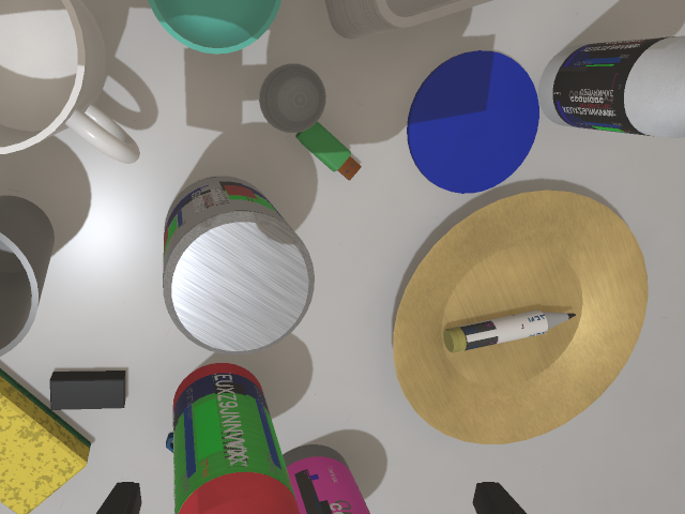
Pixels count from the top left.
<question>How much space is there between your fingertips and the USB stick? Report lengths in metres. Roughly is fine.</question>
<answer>Approx. 0.25 m</answer>
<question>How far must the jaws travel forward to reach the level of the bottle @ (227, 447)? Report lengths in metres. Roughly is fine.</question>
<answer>Approx. 0.13 m</answer>
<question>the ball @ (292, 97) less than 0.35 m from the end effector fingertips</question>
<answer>Yes</answer>
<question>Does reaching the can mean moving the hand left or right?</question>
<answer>Left</answer>
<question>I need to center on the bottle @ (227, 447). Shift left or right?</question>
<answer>Left</answer>
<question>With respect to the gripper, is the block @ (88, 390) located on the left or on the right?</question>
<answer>Left</answer>
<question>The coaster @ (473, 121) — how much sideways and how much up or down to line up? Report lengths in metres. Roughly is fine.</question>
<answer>Right: 0.13 m, up: 0.04 m</answer>
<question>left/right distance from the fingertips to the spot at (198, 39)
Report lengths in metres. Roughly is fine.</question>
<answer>Left: 0.05 m</answer>
